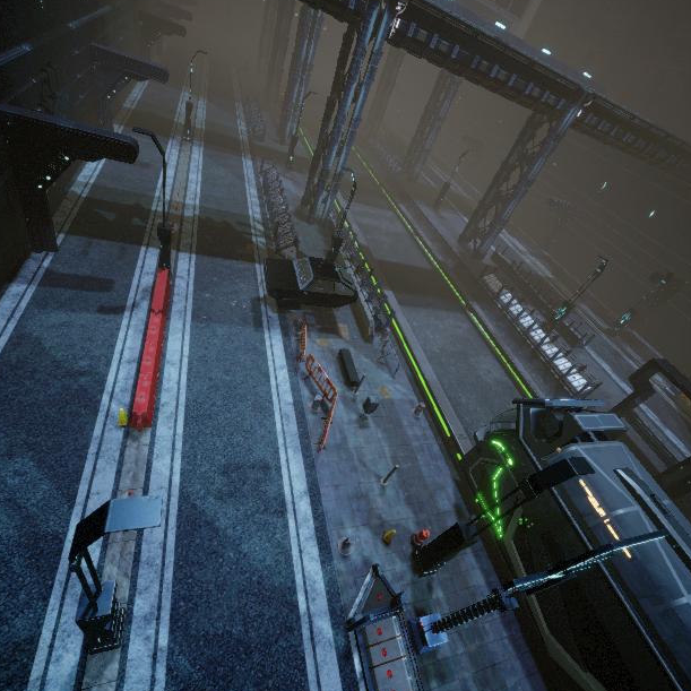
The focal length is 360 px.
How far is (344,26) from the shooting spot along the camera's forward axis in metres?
74.2

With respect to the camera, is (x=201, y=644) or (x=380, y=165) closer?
(x=201, y=644)

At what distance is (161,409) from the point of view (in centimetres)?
1118

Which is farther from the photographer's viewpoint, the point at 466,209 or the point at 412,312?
the point at 466,209

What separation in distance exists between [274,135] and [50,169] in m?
27.0

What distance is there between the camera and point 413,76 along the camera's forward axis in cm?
6499

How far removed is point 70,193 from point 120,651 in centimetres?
1892

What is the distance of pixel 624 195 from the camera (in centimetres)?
3112

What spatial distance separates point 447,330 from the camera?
72.2 feet

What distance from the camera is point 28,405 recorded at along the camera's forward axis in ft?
32.8

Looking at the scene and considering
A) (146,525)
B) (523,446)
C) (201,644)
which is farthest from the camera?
(523,446)

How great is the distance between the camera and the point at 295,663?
7951mm

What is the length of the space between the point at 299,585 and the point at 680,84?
60.1 meters

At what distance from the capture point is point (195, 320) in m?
14.3

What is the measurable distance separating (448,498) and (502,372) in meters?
10.8

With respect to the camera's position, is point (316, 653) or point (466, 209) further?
point (466, 209)

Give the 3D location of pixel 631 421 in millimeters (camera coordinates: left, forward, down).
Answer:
(-14359, 17933, 3797)

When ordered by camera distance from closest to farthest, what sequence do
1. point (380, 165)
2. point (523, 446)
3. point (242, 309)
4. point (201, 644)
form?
point (201, 644)
point (523, 446)
point (242, 309)
point (380, 165)

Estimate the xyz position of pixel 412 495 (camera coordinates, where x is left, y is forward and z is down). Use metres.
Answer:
(-2.20, 11.84, 4.93)

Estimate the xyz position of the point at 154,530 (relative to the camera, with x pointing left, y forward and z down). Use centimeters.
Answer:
(463, 886, 450)

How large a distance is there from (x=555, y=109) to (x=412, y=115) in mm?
50282

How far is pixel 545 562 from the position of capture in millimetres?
9563

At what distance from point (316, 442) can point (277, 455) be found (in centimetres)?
138
